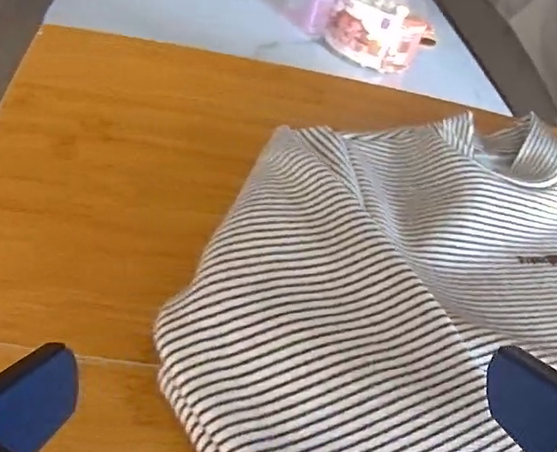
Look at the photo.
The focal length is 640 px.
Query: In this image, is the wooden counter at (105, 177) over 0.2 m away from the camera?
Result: Yes
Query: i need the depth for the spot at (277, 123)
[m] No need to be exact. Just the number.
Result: 0.38
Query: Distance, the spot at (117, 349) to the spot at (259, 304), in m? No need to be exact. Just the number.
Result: 0.06
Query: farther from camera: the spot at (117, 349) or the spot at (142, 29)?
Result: spot at (142, 29)
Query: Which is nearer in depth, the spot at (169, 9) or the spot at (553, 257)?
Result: spot at (553, 257)
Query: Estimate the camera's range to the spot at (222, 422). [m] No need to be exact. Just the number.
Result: 0.20
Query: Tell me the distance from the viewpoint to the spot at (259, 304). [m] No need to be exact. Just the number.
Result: 0.23
